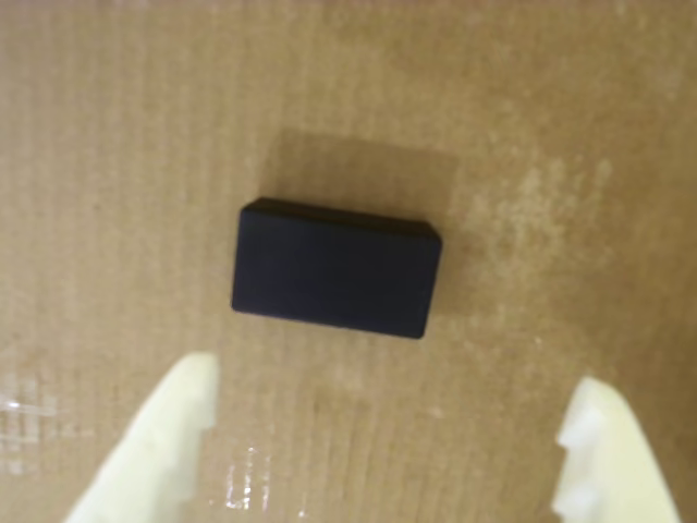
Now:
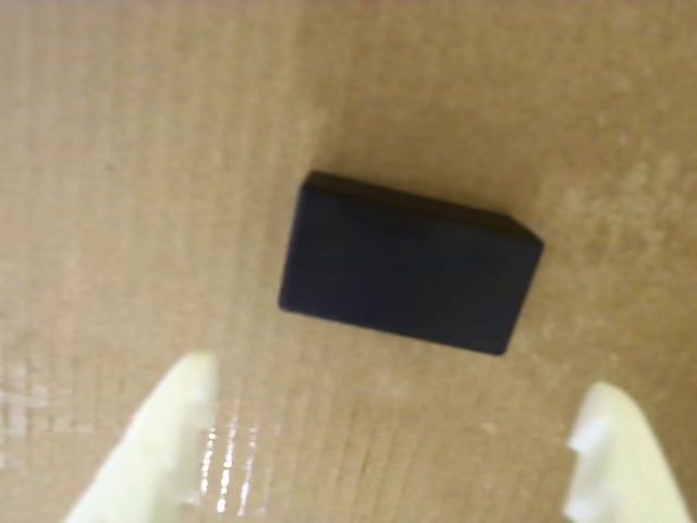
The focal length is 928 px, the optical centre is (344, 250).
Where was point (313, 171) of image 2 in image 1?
[260, 198]
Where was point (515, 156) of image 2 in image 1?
[425, 173]
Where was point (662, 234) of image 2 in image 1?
[562, 228]
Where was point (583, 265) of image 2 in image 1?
[495, 261]
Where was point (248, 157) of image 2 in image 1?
[207, 190]
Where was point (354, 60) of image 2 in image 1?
[284, 104]
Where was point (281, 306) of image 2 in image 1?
[234, 309]
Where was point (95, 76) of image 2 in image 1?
[80, 134]
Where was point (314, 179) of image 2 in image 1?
[257, 203]
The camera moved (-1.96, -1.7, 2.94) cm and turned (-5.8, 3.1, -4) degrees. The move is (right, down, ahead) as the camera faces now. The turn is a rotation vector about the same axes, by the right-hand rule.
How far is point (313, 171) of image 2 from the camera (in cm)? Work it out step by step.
In image 1: (260, 198)
Lens distortion: small
Corrected for the turn = (260, 198) rotated by (5.8, -3.1, 4) degrees = (215, 95)
Disparity in x = 215 - 313 = -98 px
Pixels from centre = 215 - 344 = -129 px
Depth = (focal length * move right - pixels from centre * move ahead) / disparity = (928 * (-1.96) - (-129) * 2.94) / (-98) = (-1818.88 - (-379.26)) / (-98) = -1439.62 / (-98) = 14.7 cm
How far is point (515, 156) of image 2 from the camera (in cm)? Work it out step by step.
In image 1: (425, 173)
Lens distortion: small
Corrected for the turn = (425, 173) rotated by (5.8, -3.1, 4) degrees = (384, 82)
Disparity in x = 384 - 515 = -131 px
Pixels from centre = 384 - 344 = 40 px
Depth = (focal length * move right - pixels from centre * move ahead) / disparity = (928 * (-1.96) - 40 * 2.94) / (-131) = (-1818.88 - 117.6) / (-131) = -1936.48 / (-131) = 14.8 cm
